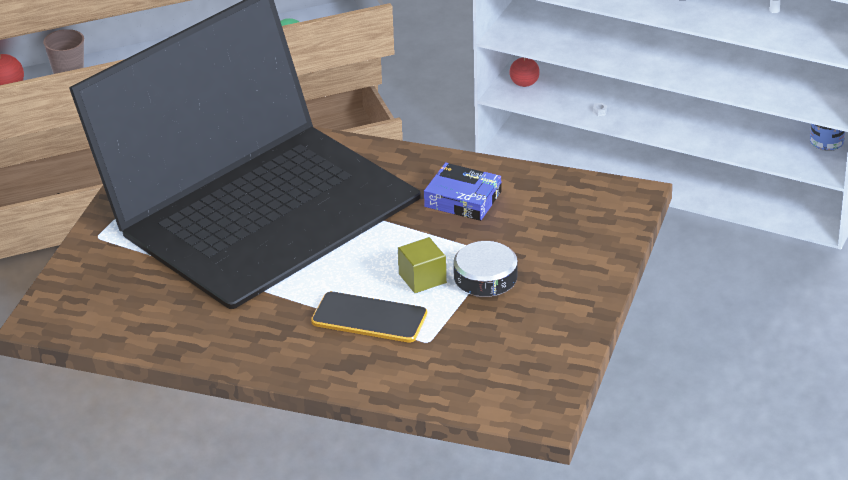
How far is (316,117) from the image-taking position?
459.0 centimetres

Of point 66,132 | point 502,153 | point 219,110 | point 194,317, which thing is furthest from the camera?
point 502,153

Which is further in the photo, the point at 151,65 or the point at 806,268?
the point at 806,268

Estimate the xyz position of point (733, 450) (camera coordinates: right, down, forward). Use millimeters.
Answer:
(537, 365, 3976)

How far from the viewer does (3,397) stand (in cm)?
414.1

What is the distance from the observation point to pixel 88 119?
3108mm

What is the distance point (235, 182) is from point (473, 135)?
1560 millimetres

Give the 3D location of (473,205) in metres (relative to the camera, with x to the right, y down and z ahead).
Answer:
(0.068, -0.048, 3.167)

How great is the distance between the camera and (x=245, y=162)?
3.284 meters

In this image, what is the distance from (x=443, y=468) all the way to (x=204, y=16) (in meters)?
1.038

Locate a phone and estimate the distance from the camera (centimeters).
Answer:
(369, 316), 300.7 centimeters

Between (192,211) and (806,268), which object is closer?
(192,211)

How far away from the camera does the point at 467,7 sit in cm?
515.4

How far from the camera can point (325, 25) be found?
423.7 cm

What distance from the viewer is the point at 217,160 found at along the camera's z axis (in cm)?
325.2

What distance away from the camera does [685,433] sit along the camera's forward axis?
401.4cm

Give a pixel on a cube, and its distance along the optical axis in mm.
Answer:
(422, 265), 3031 mm

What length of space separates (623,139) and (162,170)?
5.618 ft

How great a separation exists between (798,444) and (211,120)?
1.318 metres
